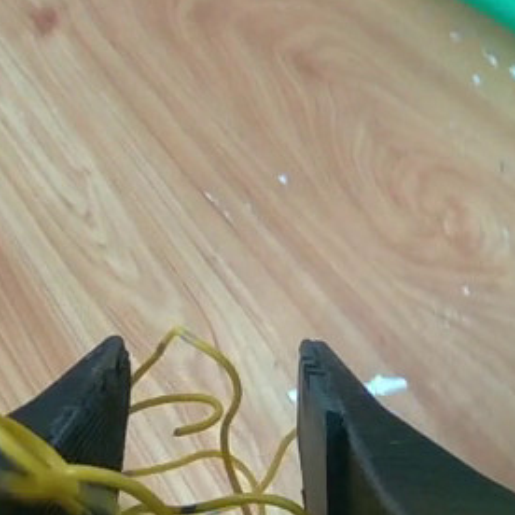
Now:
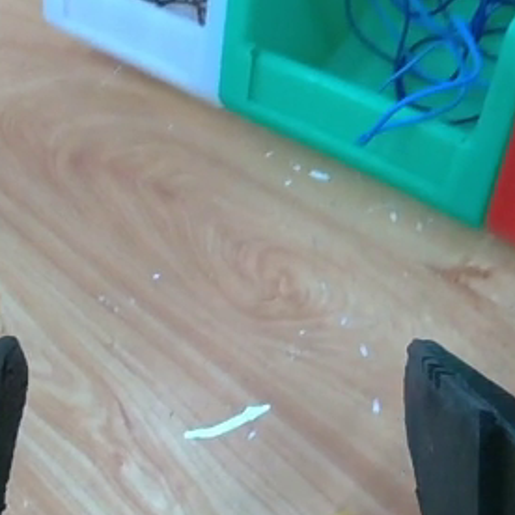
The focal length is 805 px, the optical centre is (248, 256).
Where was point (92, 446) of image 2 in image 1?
[174, 383]
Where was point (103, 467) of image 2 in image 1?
[186, 416]
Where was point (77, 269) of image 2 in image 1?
[185, 153]
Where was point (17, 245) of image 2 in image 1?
[117, 110]
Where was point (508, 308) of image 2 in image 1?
out of view
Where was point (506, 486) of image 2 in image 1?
on the gripper
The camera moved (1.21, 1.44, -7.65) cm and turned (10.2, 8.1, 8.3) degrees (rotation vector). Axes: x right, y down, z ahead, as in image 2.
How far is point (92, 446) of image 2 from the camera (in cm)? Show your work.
In image 1: (174, 383)
Lens distortion: small
Without the rotation = (174, 383) rotated by (-10.2, -8.1, -8.3) degrees = (82, 559)
Shift in y = 559 - 446 = 113 px
Pixels from centre = 559 - 256 = 303 px
Depth = (focal length · move down - pixels from centre · move ahead) / shift = (805 · 1.44 - 303 · (-7.65)) / 113 = (1159.2 - (-2317.95)) / 113 = 3477.15 / 113 = 30.8 cm
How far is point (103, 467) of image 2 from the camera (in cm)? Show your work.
In image 1: (186, 416)
Lens distortion: small
Without the rotation = (186, 416) rotated by (-10.2, -8.1, -8.3) degrees = (100, 593)
Shift in y = 593 - 467 = 126 px
Pixels from centre = 593 - 256 = 337 px
Depth = (focal length · move down - pixels from centre · move ahead) / shift = (805 · 1.44 - 337 · (-7.65)) / 126 = (1159.2 - (-2578.05)) / 126 = 3737.25 / 126 = 29.7 cm
